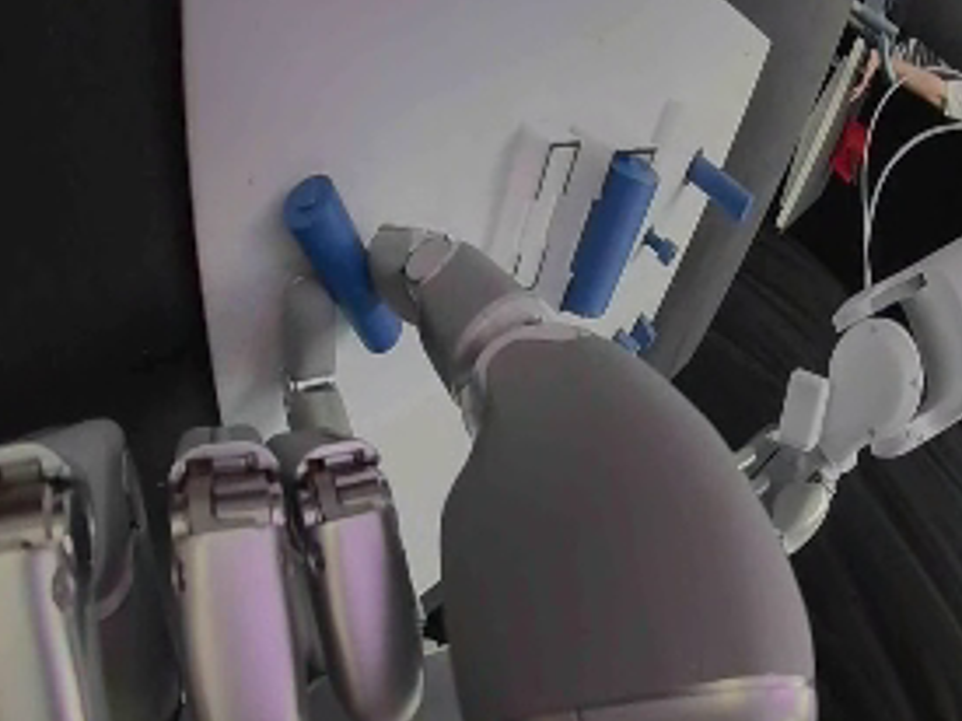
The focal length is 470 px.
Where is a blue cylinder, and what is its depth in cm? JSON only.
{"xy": [313, 208], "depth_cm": 10.9}
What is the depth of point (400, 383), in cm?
19.3
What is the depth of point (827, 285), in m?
1.698
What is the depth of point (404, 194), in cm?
13.8
